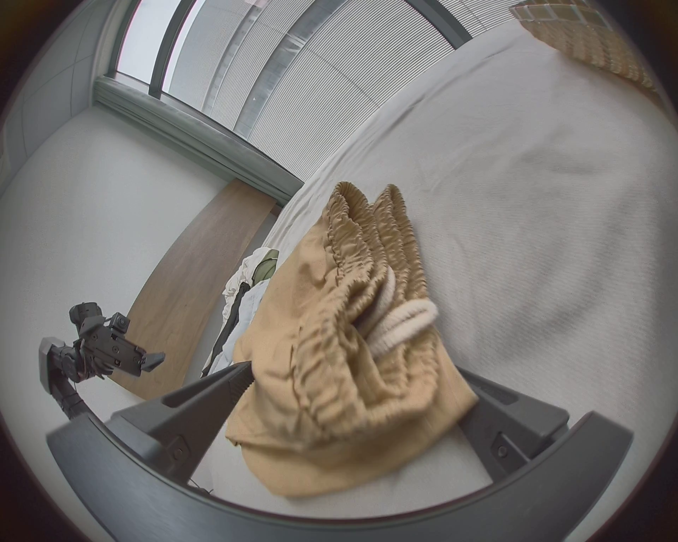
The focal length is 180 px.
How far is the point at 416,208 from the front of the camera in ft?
0.47

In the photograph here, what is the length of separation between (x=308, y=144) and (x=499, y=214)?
1355 mm

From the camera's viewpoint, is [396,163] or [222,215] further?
[222,215]

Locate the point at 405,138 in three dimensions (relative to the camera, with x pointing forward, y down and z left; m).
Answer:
(0.235, -0.206, -0.106)

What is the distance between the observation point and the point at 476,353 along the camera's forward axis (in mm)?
63

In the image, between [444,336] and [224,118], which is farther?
[224,118]

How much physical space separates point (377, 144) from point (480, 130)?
0.828ft

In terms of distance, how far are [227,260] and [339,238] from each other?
3.538 feet

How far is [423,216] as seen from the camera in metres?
0.13

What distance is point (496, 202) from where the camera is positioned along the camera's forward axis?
83 millimetres

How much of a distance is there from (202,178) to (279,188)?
2.007ft

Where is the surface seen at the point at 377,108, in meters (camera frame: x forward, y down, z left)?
(0.842, -0.957, -0.233)

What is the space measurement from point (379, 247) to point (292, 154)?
4.605 feet

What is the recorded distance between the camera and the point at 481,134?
111mm

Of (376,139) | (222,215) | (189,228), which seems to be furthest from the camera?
(222,215)

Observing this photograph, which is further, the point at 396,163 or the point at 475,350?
the point at 396,163

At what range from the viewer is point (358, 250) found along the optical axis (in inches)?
4.20

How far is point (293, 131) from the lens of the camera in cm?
103.5

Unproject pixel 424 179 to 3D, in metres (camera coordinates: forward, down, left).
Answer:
(0.151, -0.086, -0.081)

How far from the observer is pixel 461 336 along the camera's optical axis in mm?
73

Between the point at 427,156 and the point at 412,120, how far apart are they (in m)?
0.17

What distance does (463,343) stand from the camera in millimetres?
70

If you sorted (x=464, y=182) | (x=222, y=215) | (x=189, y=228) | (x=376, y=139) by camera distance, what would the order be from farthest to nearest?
1. (x=222, y=215)
2. (x=189, y=228)
3. (x=376, y=139)
4. (x=464, y=182)
